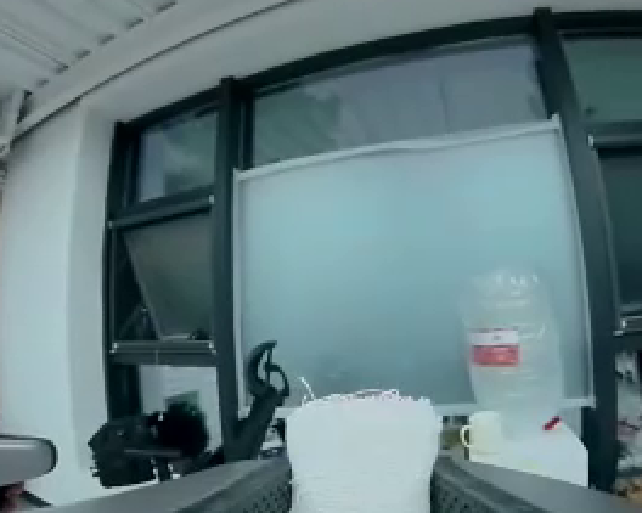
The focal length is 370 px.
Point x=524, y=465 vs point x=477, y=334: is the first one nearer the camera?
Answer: yep
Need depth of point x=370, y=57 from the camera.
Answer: about 1.75 metres
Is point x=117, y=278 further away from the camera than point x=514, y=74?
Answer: yep
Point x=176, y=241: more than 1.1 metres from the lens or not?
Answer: yep
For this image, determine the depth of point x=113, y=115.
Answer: about 2.23 metres
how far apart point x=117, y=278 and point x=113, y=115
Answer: about 1.06 metres
